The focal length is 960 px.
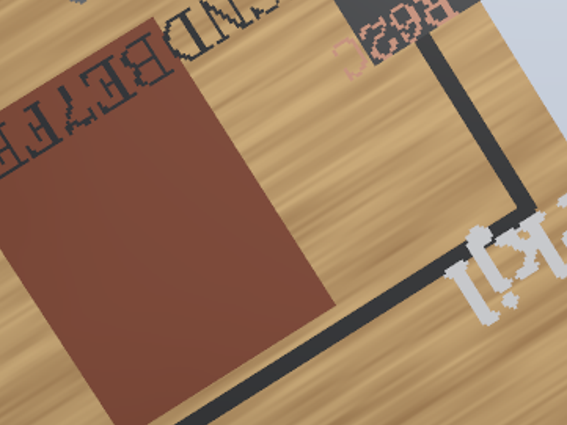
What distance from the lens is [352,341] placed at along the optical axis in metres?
0.18

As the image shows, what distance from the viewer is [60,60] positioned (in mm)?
189

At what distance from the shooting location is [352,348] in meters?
0.18

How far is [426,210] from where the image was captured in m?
0.18
